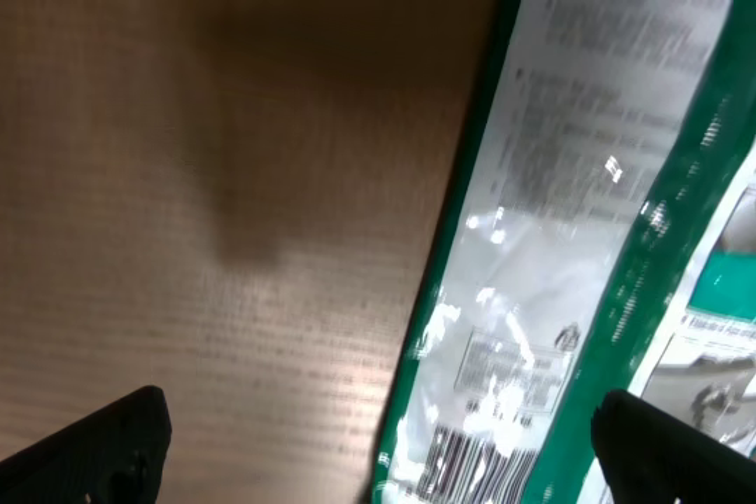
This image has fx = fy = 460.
Is the target, the barcode near (469, 476), left or right of where the fingers are?
=> Right.
How far to go forward till I'm level with the barcode near (469, 476), in centimetres?
=> 3.9 centimetres.
in my own camera frame should I move up or down so I'm pointing straight at the barcode near (469, 476)
=> Down.
